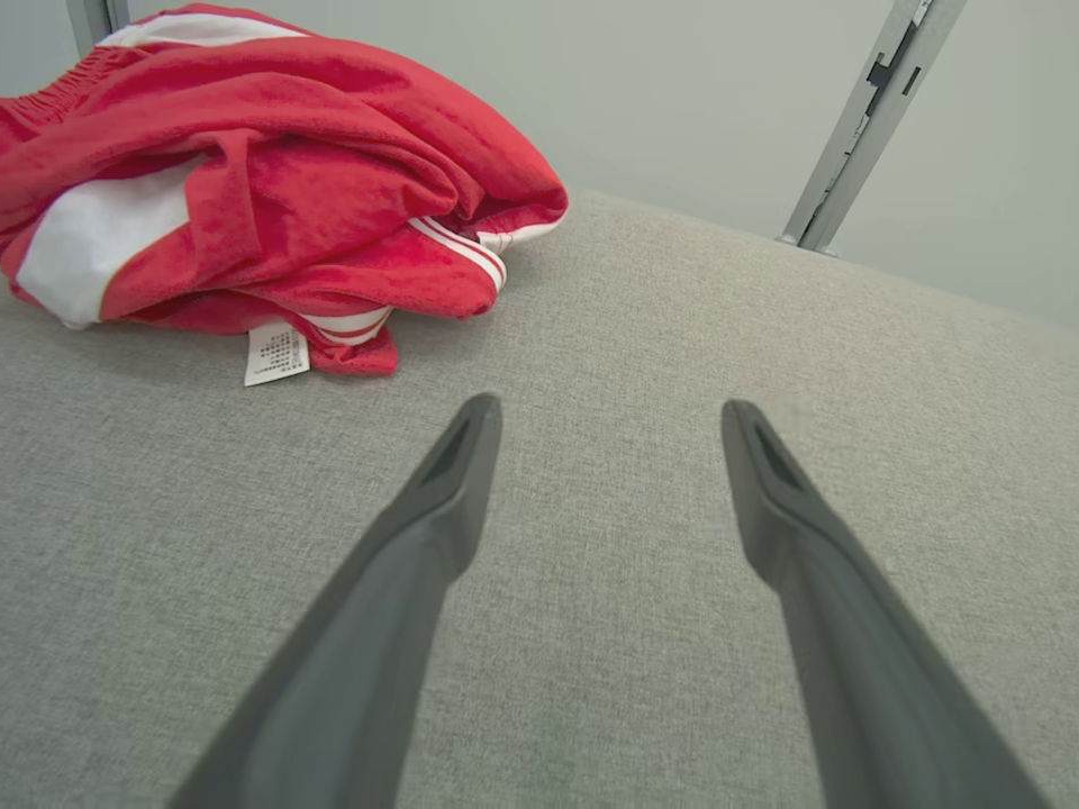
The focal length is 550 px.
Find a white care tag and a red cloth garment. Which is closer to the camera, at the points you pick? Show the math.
White care tag: pixel (277, 361), depth ≈ 22.3 cm
Red cloth garment: pixel (252, 175), depth ≈ 19.0 cm
Depths: 19.0 < 22.3
Closer: red cloth garment
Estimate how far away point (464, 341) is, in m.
0.264
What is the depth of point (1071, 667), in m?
0.215
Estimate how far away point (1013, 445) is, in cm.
31.0
